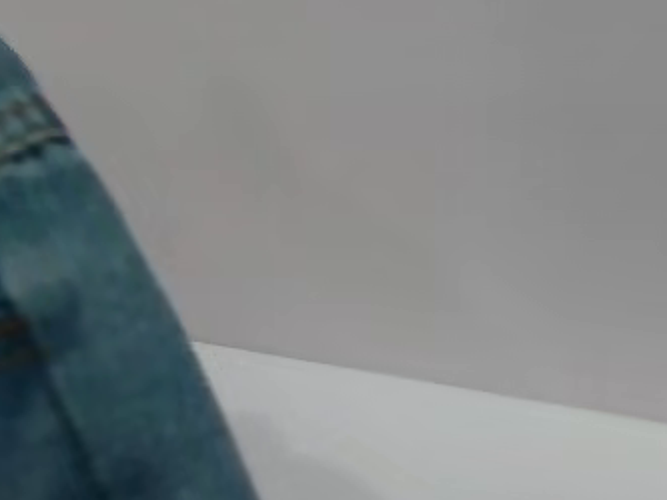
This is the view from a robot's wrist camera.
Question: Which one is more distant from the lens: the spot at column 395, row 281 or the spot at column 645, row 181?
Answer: spot at column 395, row 281

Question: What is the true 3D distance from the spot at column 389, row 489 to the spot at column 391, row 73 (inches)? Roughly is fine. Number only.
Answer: 5

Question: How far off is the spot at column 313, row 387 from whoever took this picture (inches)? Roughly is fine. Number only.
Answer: 16

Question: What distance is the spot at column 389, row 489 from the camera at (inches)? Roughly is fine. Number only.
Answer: 14

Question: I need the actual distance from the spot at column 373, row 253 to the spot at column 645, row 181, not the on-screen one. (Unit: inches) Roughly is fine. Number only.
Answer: 4

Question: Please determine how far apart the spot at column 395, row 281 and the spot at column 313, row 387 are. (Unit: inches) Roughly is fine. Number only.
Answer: 2

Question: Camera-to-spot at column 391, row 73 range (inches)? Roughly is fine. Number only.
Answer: 13

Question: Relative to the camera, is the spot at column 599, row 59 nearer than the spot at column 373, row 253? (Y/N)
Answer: Y.

